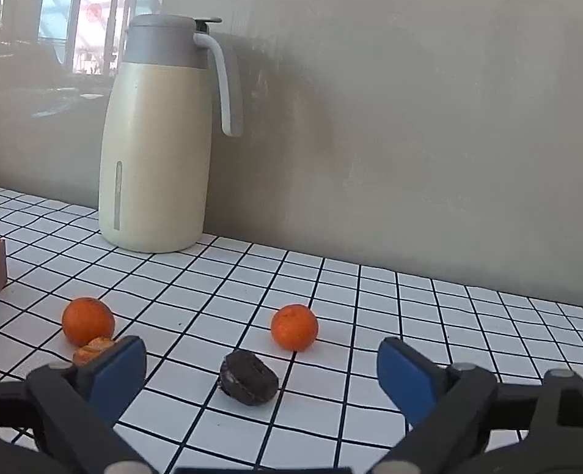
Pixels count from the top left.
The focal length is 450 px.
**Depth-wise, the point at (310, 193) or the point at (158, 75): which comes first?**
point at (158, 75)

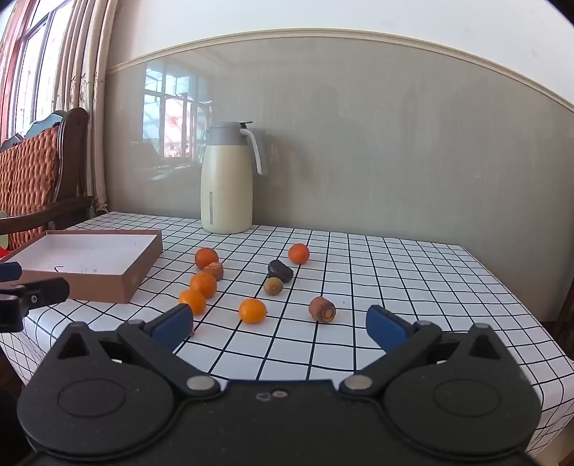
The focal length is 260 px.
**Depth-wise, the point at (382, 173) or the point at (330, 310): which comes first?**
point at (330, 310)

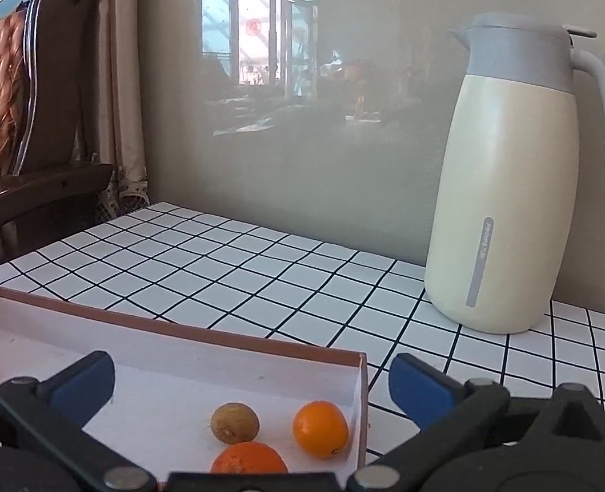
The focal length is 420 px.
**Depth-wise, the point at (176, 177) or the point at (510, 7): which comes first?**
point at (510, 7)

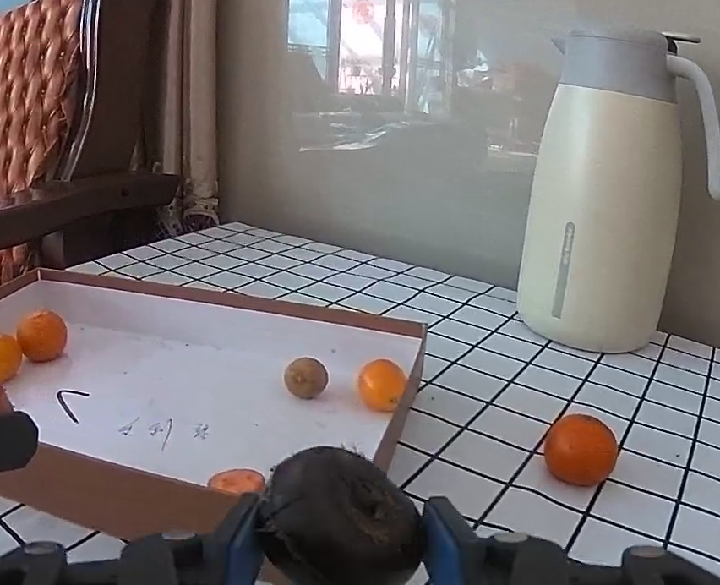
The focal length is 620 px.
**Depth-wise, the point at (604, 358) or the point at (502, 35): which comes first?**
point at (604, 358)

